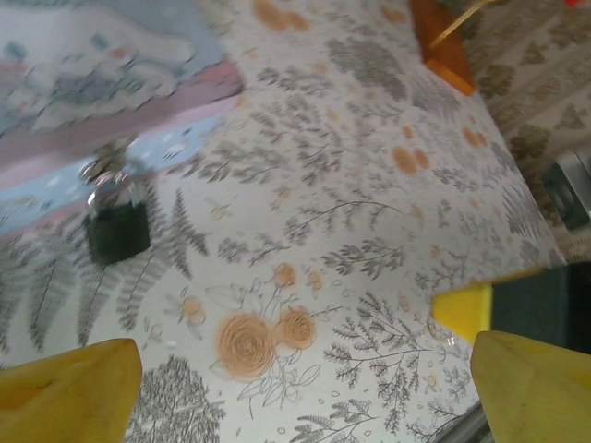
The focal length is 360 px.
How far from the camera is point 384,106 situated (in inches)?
17.64

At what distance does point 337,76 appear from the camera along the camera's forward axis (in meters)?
0.415

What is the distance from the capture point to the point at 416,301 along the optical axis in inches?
13.19

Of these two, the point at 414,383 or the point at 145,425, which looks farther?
the point at 414,383

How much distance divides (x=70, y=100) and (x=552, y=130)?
0.747 m

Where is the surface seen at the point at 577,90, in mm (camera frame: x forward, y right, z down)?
(608, 476, -224)

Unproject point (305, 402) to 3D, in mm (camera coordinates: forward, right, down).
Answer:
(232, 4, 117)

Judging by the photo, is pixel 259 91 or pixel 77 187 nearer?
pixel 77 187

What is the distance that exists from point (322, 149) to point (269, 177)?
0.079 m

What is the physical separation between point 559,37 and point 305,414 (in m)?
0.747

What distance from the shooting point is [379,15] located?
0.557 meters

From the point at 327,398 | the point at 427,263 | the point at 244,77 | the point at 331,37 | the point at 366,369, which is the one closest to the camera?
the point at 327,398

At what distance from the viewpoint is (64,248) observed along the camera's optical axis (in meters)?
0.189

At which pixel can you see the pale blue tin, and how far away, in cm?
(92, 92), 15.2 cm

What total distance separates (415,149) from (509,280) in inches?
11.75

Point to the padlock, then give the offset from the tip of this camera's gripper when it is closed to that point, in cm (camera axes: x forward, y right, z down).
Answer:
[116,230], offset (9.0, -9.5, -3.0)

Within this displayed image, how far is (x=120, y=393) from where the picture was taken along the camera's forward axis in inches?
3.38

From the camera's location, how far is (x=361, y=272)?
309 mm

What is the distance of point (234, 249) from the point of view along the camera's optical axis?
24.7cm
